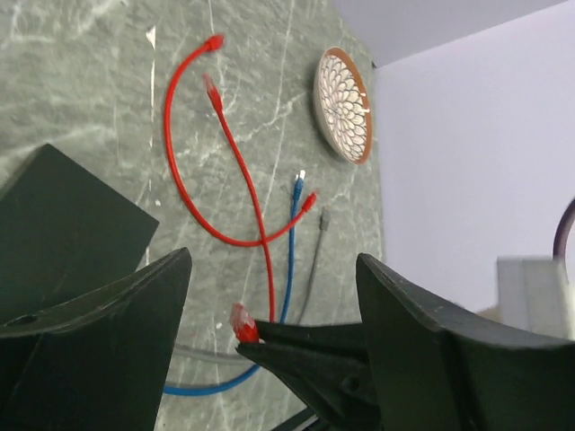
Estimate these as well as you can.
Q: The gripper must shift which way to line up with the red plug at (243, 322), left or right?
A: Looks like left.
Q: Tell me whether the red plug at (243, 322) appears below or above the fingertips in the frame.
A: The red plug at (243, 322) appears below the fingertips in the frame.
